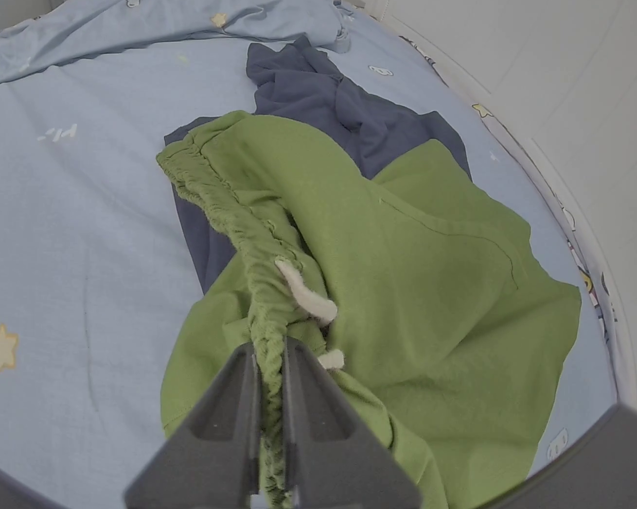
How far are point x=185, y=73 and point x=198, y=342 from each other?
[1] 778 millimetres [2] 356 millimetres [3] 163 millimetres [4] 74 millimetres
2
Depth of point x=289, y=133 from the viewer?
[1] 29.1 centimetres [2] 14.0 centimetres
2
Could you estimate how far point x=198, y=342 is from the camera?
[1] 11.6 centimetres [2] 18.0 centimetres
1
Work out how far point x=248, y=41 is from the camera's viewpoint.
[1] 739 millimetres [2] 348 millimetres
2
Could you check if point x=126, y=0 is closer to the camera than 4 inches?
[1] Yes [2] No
2
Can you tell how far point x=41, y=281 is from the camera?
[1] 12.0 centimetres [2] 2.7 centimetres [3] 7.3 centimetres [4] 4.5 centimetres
1
